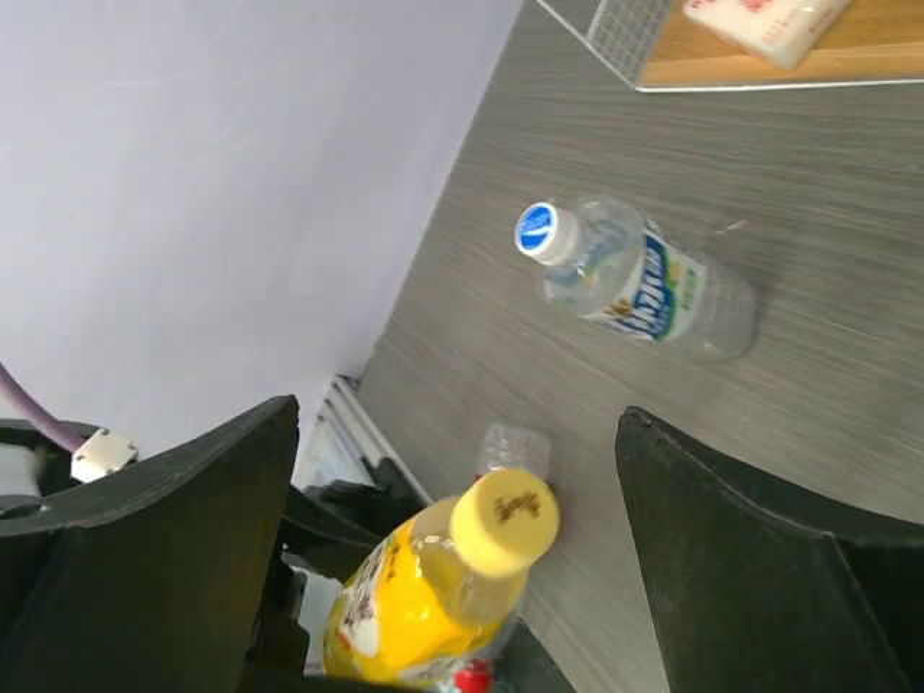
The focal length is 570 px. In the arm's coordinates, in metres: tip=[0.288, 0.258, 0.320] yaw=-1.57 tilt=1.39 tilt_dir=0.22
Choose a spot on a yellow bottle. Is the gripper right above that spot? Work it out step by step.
Yellow bottle: pixel (428, 599)
Spot straight below the gripper: (855, 515)
Error right in the image ≈ -0.063 m
Error up in the image ≈ -0.045 m
Image right, in the arm's axes = (cos(yaw), sin(yaw)) = (cos(-1.57), sin(-1.57)) = (0.001, -1.000)
Image up, in the arm's axes = (-sin(yaw), cos(yaw)) = (1.000, 0.001)
Move = error right × image right + error up × image up = -0.063 × (0.001, -1.000) + (-0.045) × (1.000, 0.001) = (-0.045, 0.063) m
Target = tip + move = (0.288, 0.258) + (-0.045, 0.063) = (0.243, 0.321) m
Length of the move = √((-0.045)² + 0.063²) = 0.077 m
Lined up (within 0.02 m)? 0.077 ≥ 0.02, so no
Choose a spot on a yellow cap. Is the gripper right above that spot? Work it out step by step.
Yellow cap: pixel (506, 520)
Spot straight below the gripper: (855, 515)
Error right in the image ≈ -0.014 m
Error up in the image ≈ -0.023 m
Image right, in the arm's axes = (cos(yaw), sin(yaw)) = (cos(-1.57), sin(-1.57)) = (0.001, -1.000)
Image up, in the arm's axes = (-sin(yaw), cos(yaw)) = (1.000, 0.001)
Move = error right × image right + error up × image up = -0.014 × (0.001, -1.000) + (-0.023) × (1.000, 0.001) = (-0.023, 0.014) m
Target = tip + move = (0.288, 0.258) + (-0.023, 0.014) = (0.265, 0.272) m
Length of the move = √((-0.023)² + 0.014²) = 0.027 m
Lined up (within 0.02 m)? 0.027 ≥ 0.02, so no
